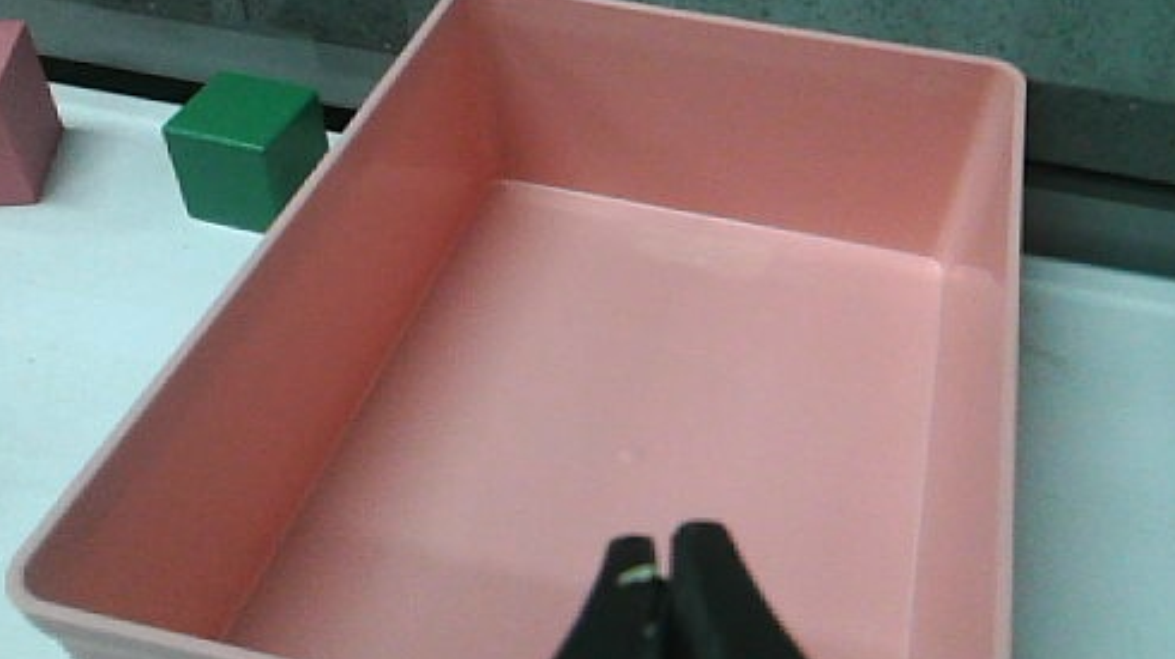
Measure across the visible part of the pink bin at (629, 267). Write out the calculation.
Actual size ≈ 24.7 cm
Edge pixels: (145, 396), (1012, 418)
Size in pixels = sqrt((1012 - 145)^2 + (418 - 396)^2) = 867 px
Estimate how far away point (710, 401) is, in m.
0.47
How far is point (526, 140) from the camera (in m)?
0.55
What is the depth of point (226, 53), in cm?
57.5
